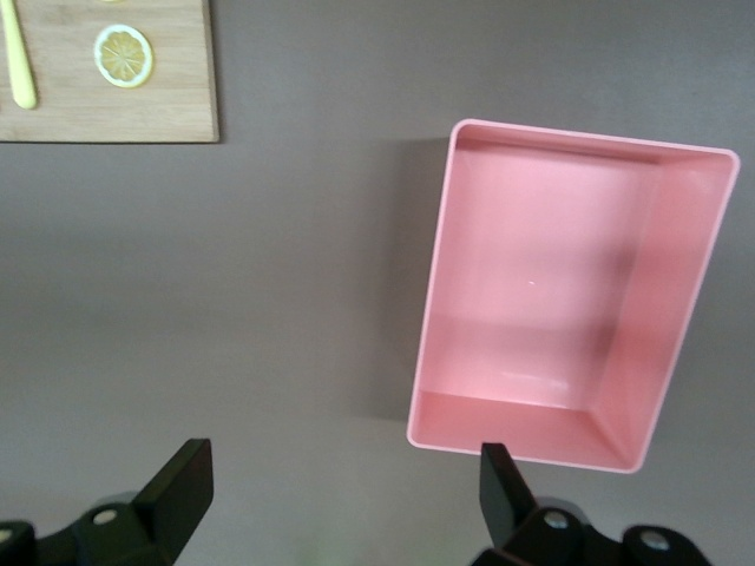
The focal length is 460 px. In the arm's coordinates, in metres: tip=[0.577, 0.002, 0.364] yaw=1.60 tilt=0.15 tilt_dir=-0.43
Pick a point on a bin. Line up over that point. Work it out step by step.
Bin: at (690, 295)
Going straight down, the gripper lands at: (389, 255)
Gap right in the picture ≈ 0.281 m
Gap up in the picture ≈ -0.017 m
Picture right, in the arm's axes = (cos(yaw), sin(yaw)) = (cos(1.60), sin(1.60)) = (-0.029, 1.000)
Picture up, in the arm's axes = (-sin(yaw), cos(yaw)) = (-1.000, -0.029)
Move = gap right · picture right + gap up · picture up = 0.281 · (-0.029, 1.000) + (-0.017) · (-1.000, -0.029) = (0.009, 0.281) m
Goal = tip + move = (0.577, 0.002) + (0.009, 0.281) = (0.586, 0.283) m
Distance to move = √(0.009² + 0.281²) = 0.281 m
Lined up before moving (within 0.02 m)? 0.281 ≥ 0.02, so no
